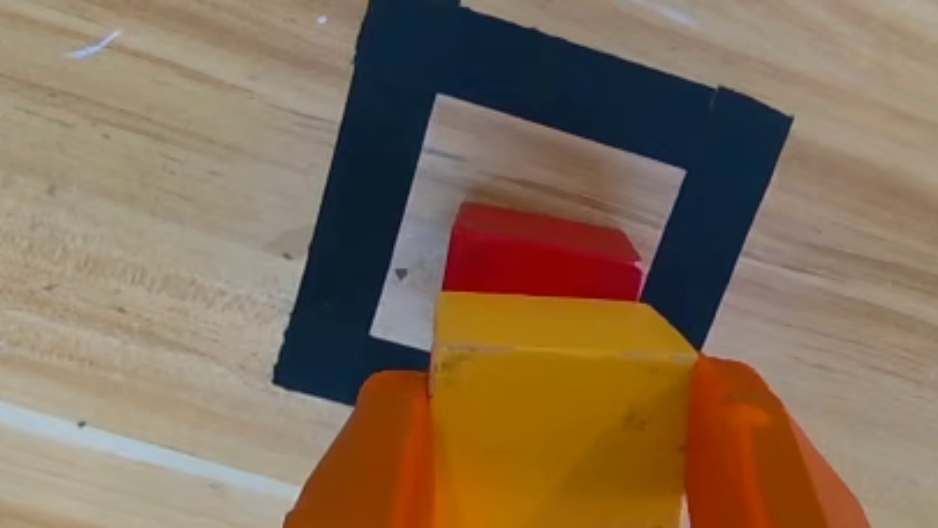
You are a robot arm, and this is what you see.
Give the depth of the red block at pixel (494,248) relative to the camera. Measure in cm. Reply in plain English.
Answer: Maybe 18cm.
